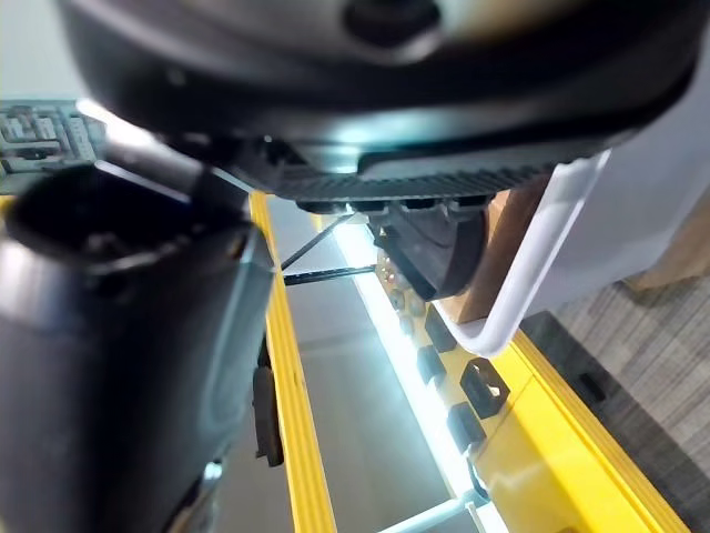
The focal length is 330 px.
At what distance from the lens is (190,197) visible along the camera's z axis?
54mm

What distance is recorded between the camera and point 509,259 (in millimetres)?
339

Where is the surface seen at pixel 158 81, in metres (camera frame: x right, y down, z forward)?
(-0.027, -0.026, 0.043)

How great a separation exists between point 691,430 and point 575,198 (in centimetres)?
72.1

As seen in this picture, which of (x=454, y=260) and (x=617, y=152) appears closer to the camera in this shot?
(x=617, y=152)

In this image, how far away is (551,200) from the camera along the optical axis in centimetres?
26.2

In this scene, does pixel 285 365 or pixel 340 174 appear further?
pixel 285 365

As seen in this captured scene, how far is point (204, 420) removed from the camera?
60mm

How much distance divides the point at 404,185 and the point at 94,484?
0.242 feet

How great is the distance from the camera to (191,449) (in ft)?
0.194

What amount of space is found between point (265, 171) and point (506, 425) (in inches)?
36.71

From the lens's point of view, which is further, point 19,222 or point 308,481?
point 308,481

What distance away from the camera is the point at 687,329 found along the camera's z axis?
629mm

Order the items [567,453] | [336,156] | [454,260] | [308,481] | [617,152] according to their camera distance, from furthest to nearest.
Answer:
[567,453] → [308,481] → [454,260] → [617,152] → [336,156]

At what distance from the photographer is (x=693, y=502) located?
2.131 feet

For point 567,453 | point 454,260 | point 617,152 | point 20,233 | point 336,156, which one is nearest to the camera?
point 20,233

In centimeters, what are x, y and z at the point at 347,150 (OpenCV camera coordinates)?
(-0.3, -2.3, 6.1)

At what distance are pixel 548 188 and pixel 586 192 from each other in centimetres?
2.5

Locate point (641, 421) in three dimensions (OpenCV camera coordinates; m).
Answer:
(0.617, 0.321, 0.737)

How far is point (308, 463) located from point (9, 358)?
0.544 metres

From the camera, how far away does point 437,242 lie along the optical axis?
358 millimetres

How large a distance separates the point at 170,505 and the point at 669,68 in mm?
105

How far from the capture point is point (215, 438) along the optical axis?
0.212 feet
